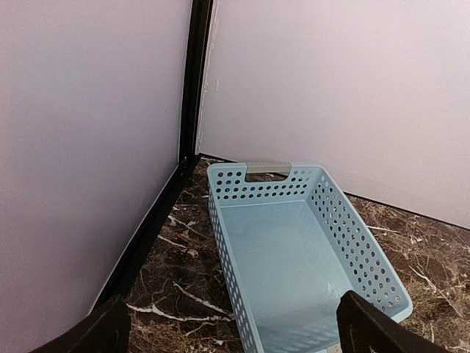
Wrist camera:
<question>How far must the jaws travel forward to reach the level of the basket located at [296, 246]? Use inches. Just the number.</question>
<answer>9.6</answer>
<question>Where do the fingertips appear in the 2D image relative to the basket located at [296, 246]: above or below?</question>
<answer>below</answer>
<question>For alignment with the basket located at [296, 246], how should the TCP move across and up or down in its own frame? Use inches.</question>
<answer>right 4.1 / down 6.7</answer>
